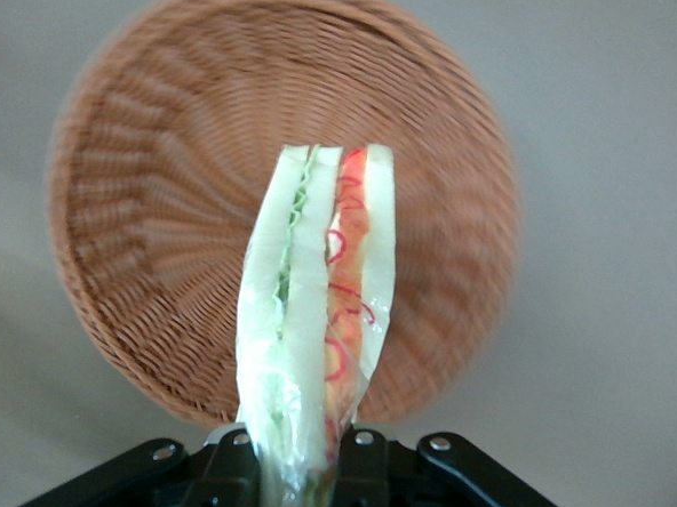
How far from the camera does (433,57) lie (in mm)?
249

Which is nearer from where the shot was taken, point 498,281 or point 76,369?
point 498,281

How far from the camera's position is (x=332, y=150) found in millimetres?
159

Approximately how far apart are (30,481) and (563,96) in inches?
21.23

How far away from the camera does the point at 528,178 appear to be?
303mm

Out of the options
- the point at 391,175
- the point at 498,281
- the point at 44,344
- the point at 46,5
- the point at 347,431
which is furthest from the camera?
the point at 44,344

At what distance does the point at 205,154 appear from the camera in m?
0.32

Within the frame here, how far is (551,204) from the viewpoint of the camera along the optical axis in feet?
1.00

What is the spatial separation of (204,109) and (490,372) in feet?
0.93

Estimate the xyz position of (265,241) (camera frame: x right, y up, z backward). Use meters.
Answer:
(-0.023, 0.004, -0.140)

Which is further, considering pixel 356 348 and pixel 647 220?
pixel 647 220

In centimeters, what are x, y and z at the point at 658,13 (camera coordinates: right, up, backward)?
(19.8, 14.9, -27.6)

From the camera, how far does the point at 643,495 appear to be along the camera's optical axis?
1.114 feet

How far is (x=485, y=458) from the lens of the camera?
106 mm

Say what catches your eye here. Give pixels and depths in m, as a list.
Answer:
- basket (154, 233): 0.324 m
- sandwich (319, 323): 0.126 m

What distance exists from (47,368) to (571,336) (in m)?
0.42

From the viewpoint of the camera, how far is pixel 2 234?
35.3 centimetres

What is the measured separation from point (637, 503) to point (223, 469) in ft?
1.25
